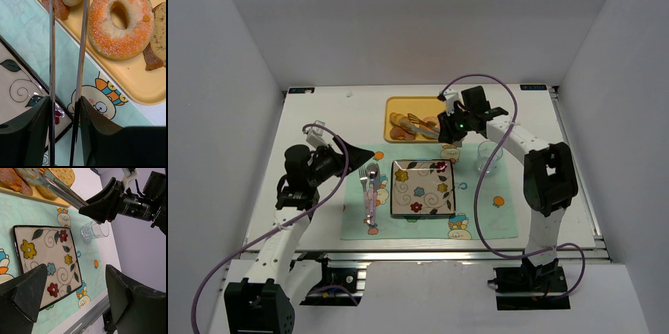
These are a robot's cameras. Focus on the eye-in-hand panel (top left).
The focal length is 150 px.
- How far is it, along the gripper's heading, from the fingertips to the yellow tray at (163, 92)? I need it in inches. Format: JSON
- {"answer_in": 1.7}
- Should the TCP slide left or right to align with the yellow tray at (163, 92)? Format: JSON
- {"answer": "right"}
